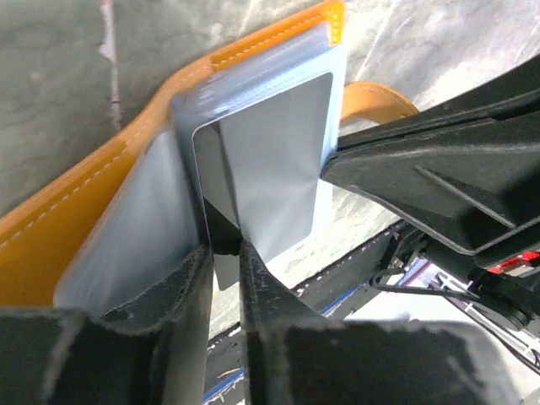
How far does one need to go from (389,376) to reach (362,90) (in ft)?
0.544

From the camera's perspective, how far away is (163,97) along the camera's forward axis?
106 millimetres

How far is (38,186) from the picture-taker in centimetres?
9.5

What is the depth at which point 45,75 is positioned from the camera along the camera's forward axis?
0.083m

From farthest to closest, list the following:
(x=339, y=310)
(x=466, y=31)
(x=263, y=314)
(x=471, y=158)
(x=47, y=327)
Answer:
(x=339, y=310) → (x=466, y=31) → (x=471, y=158) → (x=263, y=314) → (x=47, y=327)

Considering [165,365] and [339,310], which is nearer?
[165,365]

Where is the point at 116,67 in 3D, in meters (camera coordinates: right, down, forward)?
(-0.041, -0.036, 0.094)

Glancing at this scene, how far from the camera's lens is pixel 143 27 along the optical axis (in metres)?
0.093

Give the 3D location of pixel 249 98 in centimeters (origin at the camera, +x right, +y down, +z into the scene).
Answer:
(-0.6, -3.2, 11.1)

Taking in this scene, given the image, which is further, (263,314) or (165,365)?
(263,314)

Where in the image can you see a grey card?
(277, 160)

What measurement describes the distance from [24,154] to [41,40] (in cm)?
2.9

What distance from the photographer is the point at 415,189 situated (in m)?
0.160

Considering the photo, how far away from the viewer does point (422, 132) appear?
0.148m

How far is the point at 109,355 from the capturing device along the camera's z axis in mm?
34

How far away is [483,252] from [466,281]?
25.9 centimetres

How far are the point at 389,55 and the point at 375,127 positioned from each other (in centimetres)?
5.4

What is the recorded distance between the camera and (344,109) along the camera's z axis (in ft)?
0.581
